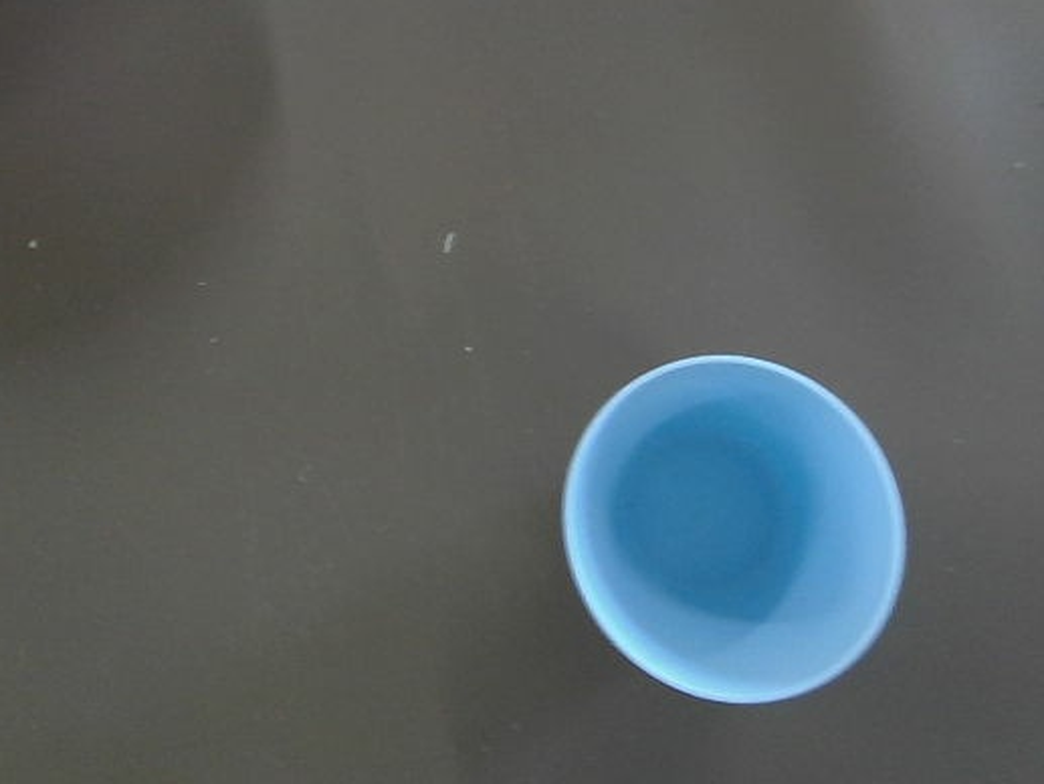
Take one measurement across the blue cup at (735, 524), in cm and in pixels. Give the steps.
Real size ≈ 7.9 cm
Opposite edges: (735, 356), (735, 704)
Size in pixels = 704 − 356 = 348 px
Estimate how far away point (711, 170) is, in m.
0.306
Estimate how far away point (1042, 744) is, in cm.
26.6
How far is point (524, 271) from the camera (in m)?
0.304
